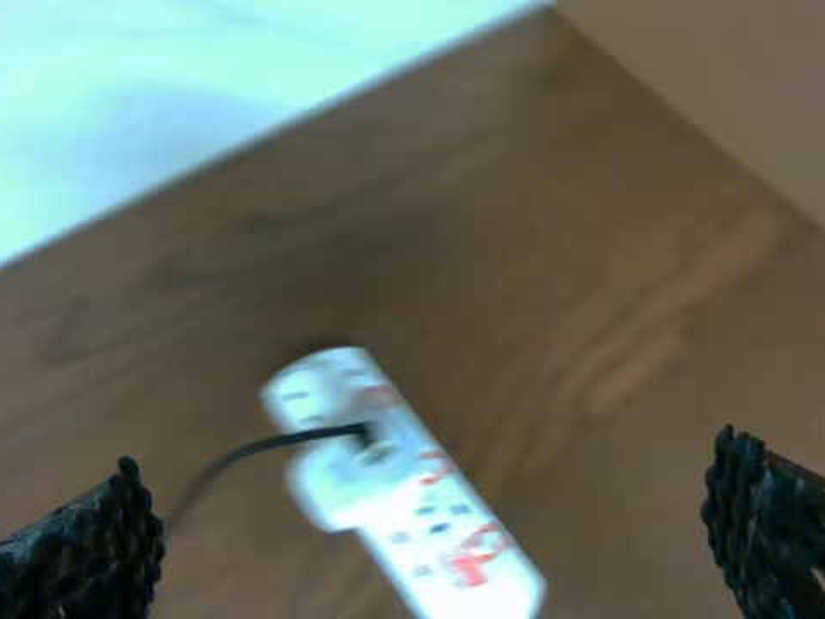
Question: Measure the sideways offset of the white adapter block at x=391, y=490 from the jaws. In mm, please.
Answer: Probably 14 millimetres to the left.

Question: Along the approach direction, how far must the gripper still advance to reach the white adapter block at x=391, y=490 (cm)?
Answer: The white adapter block at x=391, y=490 is 16.6 centimetres ahead.

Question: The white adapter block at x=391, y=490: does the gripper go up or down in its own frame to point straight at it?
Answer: You'd move down.

